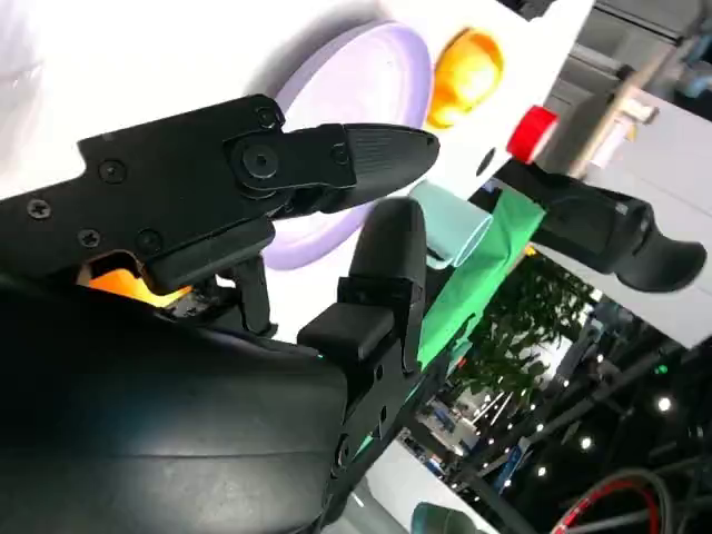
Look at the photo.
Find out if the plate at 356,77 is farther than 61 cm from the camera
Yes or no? no
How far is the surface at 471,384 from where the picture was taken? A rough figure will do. 478 cm
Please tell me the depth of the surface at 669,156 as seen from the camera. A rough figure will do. 198 cm
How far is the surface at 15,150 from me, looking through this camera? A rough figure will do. 17 cm
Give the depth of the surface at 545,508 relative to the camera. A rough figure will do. 495 cm
